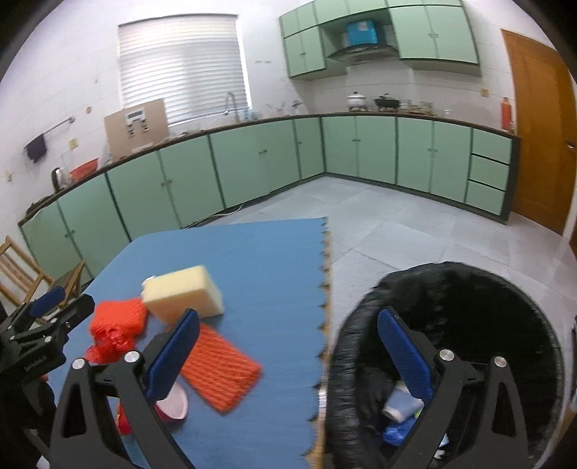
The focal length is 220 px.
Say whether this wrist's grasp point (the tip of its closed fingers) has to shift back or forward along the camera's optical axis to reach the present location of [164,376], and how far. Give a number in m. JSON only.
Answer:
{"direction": "back", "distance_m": 0.065}

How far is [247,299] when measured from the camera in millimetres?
309

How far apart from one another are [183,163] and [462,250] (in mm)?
2090

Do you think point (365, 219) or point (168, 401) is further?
point (365, 219)

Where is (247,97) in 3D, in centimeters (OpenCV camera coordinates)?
(-48.8, -173.4, 215.9)

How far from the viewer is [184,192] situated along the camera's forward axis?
5.310 ft

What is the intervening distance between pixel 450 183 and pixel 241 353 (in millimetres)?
2096

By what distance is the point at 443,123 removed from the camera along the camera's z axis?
1325 mm

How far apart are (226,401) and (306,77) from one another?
130.78 inches

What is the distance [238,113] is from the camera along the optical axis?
2156mm

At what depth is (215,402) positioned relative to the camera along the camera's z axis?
0.558 ft

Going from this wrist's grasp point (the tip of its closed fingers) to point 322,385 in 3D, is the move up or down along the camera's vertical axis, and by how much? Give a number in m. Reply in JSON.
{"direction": "down", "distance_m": 0.102}

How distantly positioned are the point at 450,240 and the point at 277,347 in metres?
1.46

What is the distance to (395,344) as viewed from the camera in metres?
0.09

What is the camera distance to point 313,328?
251mm

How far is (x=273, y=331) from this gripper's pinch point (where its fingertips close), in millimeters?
146

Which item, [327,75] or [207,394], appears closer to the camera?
[207,394]

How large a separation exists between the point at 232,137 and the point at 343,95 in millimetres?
1748

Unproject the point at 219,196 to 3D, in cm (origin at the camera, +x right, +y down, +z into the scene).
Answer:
(-60.6, -42.5, 184.5)

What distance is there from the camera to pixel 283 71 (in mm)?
2294

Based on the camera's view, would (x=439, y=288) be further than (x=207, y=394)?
Yes

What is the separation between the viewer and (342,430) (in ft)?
0.42

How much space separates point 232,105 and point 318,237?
227.0cm

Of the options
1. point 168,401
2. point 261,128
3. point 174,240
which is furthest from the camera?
point 261,128

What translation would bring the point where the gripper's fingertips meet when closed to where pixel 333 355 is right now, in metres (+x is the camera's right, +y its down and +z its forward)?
(0.044, 0.076, 0.074)

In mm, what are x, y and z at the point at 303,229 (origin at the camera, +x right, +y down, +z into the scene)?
(30, -32, 455)

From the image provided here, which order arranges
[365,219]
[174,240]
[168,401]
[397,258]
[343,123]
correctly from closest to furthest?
1. [168,401]
2. [174,240]
3. [397,258]
4. [365,219]
5. [343,123]
